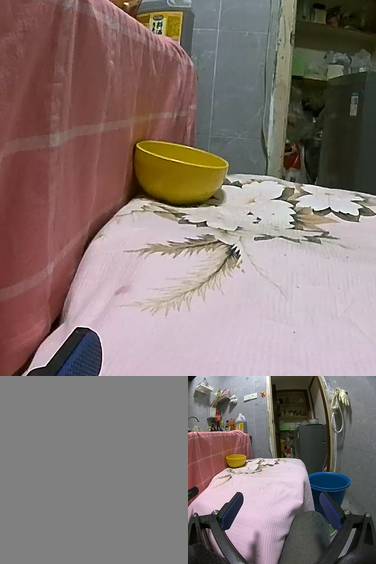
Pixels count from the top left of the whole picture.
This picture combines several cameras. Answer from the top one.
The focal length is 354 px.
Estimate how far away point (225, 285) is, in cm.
28.3
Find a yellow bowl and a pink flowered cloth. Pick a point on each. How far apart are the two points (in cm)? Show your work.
Yellow bowl: at (180, 179), depth: about 44.7 cm
Pink flowered cloth: at (295, 305), depth: about 26.3 cm
Difference in the image plane: about 17.1 cm
Depth difference = 44.7 - 26.3 = 18.4 cm
Straight-line distance = sqrt(difference in the image plane^2 + depth difference^2) = sqrt(17.1^2 + 18.4^2) = 25.1 cm
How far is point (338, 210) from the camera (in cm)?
49.0
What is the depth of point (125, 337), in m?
0.208
